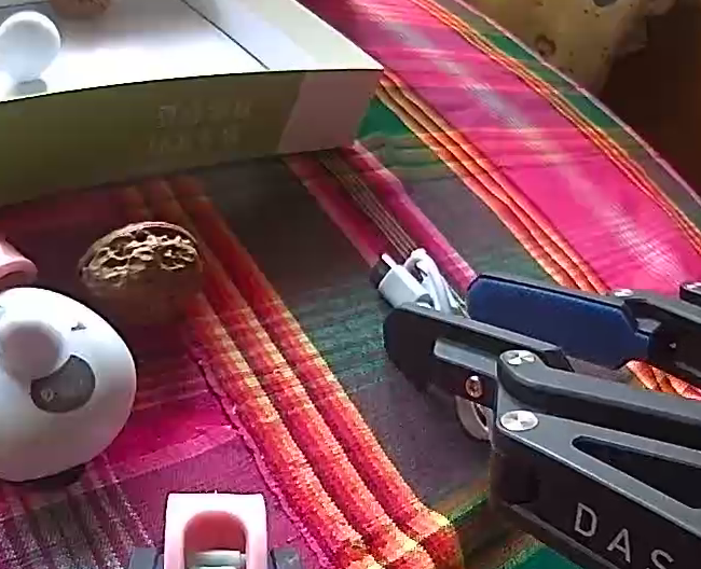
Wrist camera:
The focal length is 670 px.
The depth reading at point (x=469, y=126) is 30.9 centimetres.
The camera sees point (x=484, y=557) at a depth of 14.7 centimetres.
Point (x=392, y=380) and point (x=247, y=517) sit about 7.4 centimetres from each other.
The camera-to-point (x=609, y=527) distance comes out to 9.0 centimetres.
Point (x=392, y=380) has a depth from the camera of 17.6 centimetres.
